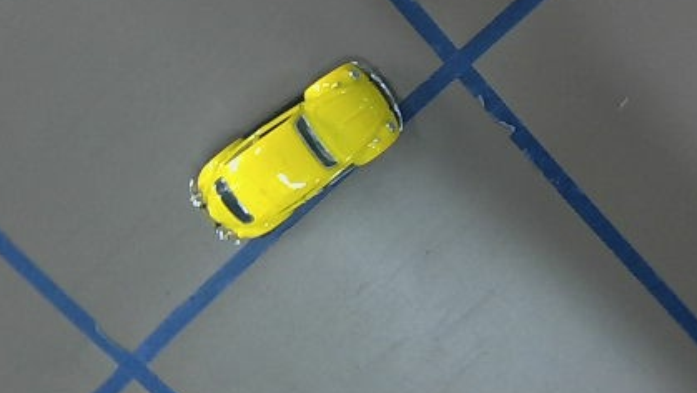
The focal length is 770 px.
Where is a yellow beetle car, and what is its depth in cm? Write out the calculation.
Location: (346, 120)
Edges: (211, 217), (387, 89)
Size in the image = √((387 - 211)² + (217 - 89)²) = 218 px
Real size ≈ 11.0 cm
Depth = focal length × real size / size in the image = 770 × 11.0 / 218 = 38.9 cm
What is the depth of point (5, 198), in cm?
40.6
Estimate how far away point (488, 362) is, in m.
0.430
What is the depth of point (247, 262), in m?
0.417
